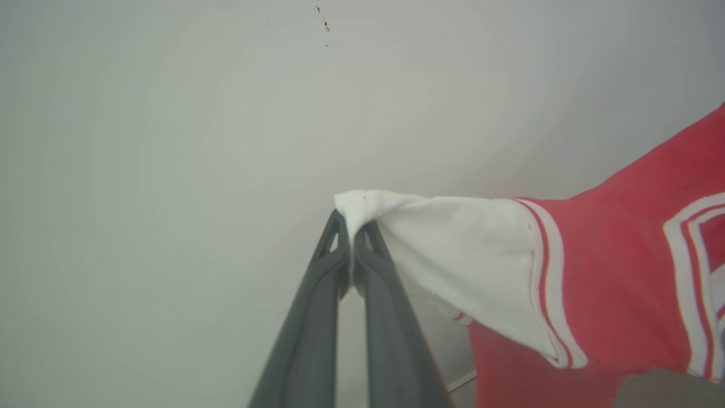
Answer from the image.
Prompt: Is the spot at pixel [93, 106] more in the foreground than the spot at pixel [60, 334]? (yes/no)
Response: Yes

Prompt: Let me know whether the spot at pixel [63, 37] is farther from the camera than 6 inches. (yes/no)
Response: Yes

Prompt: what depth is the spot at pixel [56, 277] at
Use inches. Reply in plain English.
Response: 13.0 inches from the camera.

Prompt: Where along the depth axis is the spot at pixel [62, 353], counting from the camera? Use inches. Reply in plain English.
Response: The depth is 13.7 inches.

